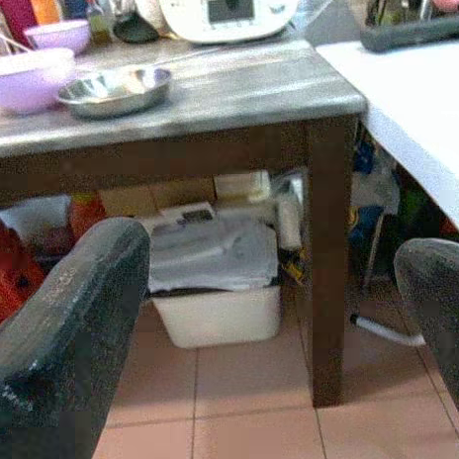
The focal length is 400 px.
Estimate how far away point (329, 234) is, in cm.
62.4
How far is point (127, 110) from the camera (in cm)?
49.7
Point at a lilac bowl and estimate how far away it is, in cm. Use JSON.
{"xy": [22, 83], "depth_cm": 51.9}
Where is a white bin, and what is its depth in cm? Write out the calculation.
Location: (239, 316)
Endpoints: (164, 323), (280, 312)
Size in pixels = sqrt((280 - 164)**2 + (323 - 312)**2) = 117 px
True size ~ 29.1 cm
Depth = focal length * true size / size in pixels = 400 * 29.1 / 117 = 99.5 cm
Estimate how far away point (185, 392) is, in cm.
98.0
